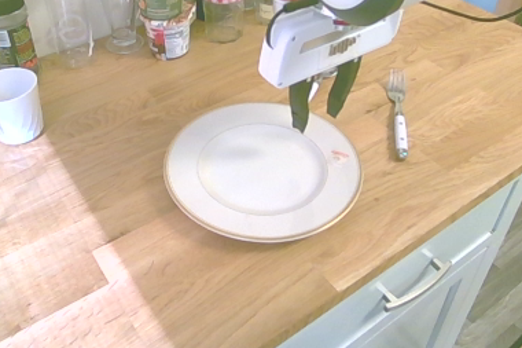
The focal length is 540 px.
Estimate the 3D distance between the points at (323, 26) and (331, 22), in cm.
1.2
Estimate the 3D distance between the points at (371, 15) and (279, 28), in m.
0.15
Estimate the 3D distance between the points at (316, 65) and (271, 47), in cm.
6.9
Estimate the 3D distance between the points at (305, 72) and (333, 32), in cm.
5.4
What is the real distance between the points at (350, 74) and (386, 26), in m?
0.07
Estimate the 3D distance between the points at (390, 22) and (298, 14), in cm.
15.0
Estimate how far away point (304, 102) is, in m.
0.65
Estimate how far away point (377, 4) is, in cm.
42.1
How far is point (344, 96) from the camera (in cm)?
69.8
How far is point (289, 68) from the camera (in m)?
0.59
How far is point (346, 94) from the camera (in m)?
0.70
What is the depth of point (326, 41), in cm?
60.6
